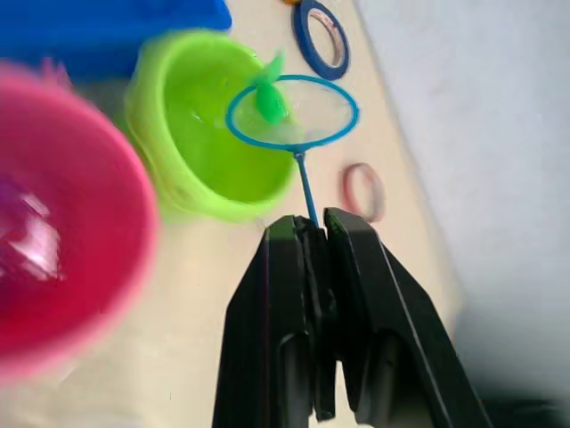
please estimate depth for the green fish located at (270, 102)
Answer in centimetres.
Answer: 19.8 cm
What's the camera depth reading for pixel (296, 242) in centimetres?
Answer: 7.2 cm
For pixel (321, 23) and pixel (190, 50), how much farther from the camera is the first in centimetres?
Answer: 30.9 cm
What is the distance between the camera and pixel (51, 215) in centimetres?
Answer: 19.1 cm
